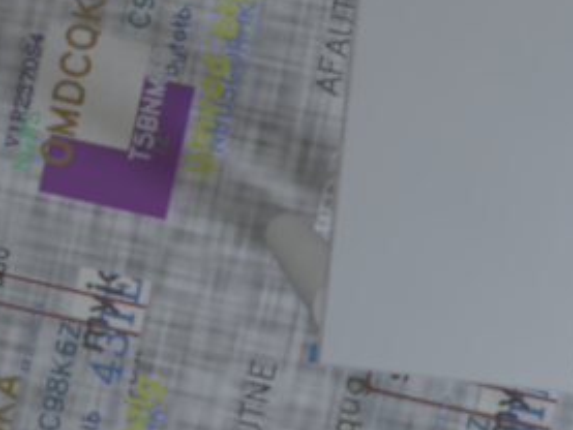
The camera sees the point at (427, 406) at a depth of 81.0 cm.
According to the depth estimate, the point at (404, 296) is 53.4 cm from the camera.
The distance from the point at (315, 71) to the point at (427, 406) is 16.9 cm.
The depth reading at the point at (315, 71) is 79.4 cm.
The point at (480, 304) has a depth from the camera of 53.5 cm.
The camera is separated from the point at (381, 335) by 53.4 cm.
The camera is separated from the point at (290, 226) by 72.9 cm.
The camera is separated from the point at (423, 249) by 53.3 cm.
